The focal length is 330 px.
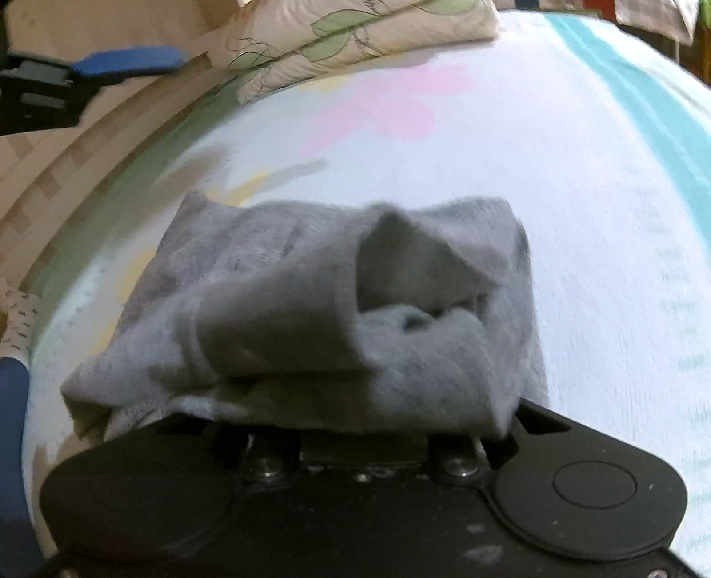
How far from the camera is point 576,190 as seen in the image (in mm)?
204

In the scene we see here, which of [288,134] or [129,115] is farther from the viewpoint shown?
[129,115]

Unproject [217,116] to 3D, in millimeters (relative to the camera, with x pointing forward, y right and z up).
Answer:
(767, -401, 496)

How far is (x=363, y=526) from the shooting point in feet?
0.14

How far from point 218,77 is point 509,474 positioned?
1397 mm

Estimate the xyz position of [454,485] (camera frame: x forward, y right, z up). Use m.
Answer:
(0.052, 0.017, -0.034)

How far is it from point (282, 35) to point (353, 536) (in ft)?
2.78

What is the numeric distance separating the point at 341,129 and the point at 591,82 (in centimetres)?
36.1

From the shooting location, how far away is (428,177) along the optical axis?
10.49 inches

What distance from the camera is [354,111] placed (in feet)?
1.39

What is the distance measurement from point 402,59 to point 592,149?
1.576 feet

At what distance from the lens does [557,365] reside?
0.14 metres

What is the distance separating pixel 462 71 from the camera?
41.8 cm

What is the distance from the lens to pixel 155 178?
61.7 centimetres

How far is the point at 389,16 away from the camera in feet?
1.62

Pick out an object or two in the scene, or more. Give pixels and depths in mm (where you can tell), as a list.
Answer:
- grey pants [311,311]
- bed sheet [556,186]: 213 mm

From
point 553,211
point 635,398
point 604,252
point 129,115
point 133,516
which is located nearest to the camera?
point 133,516

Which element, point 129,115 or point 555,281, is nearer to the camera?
point 555,281
